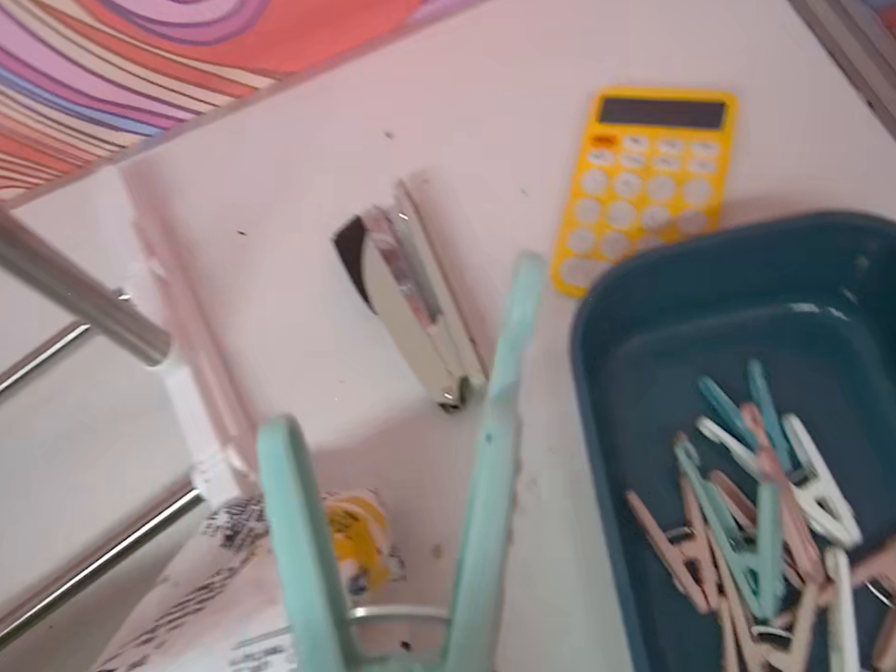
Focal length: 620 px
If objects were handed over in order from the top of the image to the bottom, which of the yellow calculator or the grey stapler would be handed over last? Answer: the grey stapler
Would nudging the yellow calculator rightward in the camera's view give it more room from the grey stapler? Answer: yes
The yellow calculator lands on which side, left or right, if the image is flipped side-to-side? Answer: left
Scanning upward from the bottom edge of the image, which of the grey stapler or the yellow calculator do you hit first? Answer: the grey stapler
